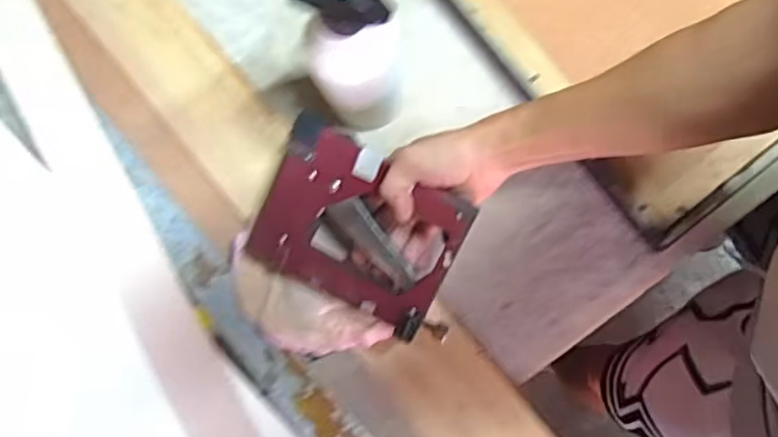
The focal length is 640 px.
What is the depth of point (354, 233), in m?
0.509
